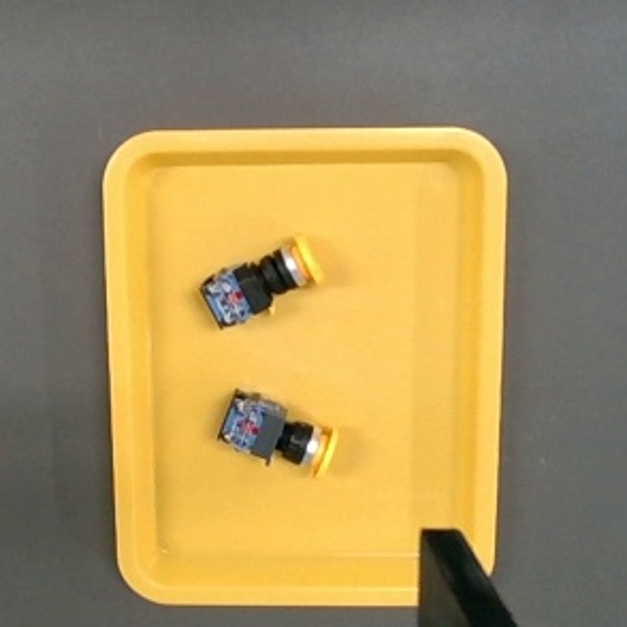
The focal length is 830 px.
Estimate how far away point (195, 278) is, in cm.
58.5
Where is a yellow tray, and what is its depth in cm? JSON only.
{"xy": [387, 350], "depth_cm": 58.4}
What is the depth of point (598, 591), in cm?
59.9
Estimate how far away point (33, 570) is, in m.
0.622
